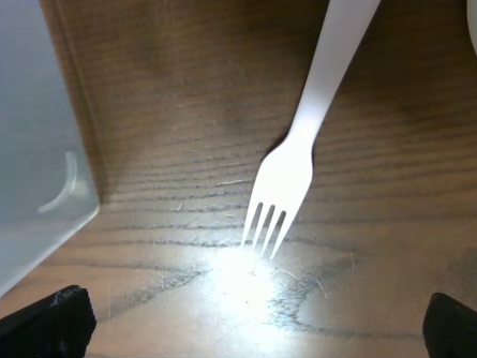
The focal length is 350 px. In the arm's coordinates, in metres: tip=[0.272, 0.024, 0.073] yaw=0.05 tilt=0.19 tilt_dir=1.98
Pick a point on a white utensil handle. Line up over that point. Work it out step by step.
White utensil handle: at (338, 46)
Going straight down, the gripper lands at: (265, 218)
Error right in the picture: about 0.030 m
Error up in the picture: about 0.081 m
Picture right, in the arm's axes = (cos(yaw), sin(yaw)) = (cos(0.05), sin(0.05)) = (0.999, 0.050)
Picture up, in the arm's axes = (-sin(yaw), cos(yaw)) = (-0.050, 0.999)
Move = error right * picture right + error up * picture up = 0.030 * (0.999, 0.050) + 0.081 * (-0.050, 0.999) = (0.026, 0.082) m
Goal = tip + move = (0.272, 0.024) + (0.026, 0.082) = (0.298, 0.106) m
Length of the move = sqrt(0.026^2 + 0.082^2) = 0.086 m
Lined up to begin with (within 0.02 m)? 0.086 >= 0.02, so no
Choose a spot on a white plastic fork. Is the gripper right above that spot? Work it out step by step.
White plastic fork: at (285, 170)
Going straight down, the gripper lands at: (265, 218)
Error right in the picture: about 0.009 m
Error up in the picture: about 0.026 m
Picture right, in the arm's axes = (cos(yaw), sin(yaw)) = (cos(0.05), sin(0.05)) = (0.999, 0.050)
Picture up, in the arm's axes = (-sin(yaw), cos(yaw)) = (-0.050, 0.999)
Move = error right * picture right + error up * picture up = 0.009 * (0.999, 0.050) + 0.026 * (-0.050, 0.999) = (0.008, 0.026) m
Goal = tip + move = (0.272, 0.024) + (0.008, 0.026) = (0.280, 0.050) m
Length of the move = sqrt(0.008^2 + 0.026^2) = 0.027 m
Lined up (within 0.02 m)? 0.027 >= 0.02, so no
